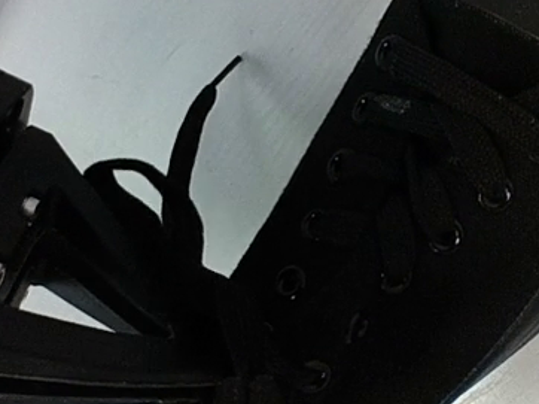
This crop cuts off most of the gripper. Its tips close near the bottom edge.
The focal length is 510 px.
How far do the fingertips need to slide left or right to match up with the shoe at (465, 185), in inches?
Should be 1.9 in to the right.
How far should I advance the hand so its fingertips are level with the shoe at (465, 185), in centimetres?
About 3.7 cm along the axis.
